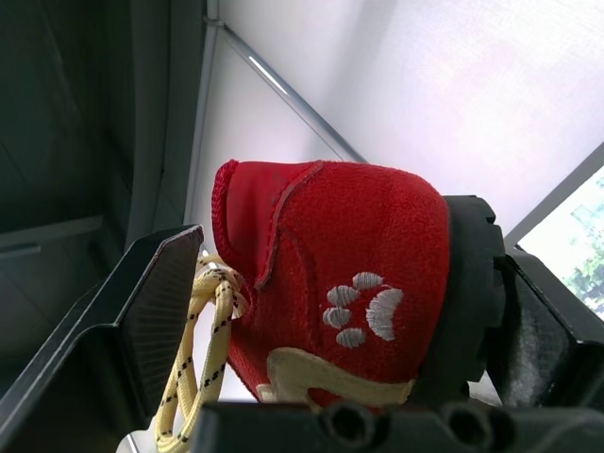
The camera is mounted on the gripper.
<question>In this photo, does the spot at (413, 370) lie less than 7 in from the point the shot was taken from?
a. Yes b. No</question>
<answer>a</answer>
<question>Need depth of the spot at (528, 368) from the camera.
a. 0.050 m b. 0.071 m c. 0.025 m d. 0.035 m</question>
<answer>b</answer>
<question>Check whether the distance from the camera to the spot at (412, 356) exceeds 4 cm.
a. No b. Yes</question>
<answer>b</answer>
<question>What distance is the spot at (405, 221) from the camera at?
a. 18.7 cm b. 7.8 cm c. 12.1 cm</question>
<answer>b</answer>
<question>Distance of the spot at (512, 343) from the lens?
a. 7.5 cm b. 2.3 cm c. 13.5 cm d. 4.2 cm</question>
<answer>a</answer>
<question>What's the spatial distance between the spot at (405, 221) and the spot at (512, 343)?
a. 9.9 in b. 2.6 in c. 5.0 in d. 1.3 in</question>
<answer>d</answer>
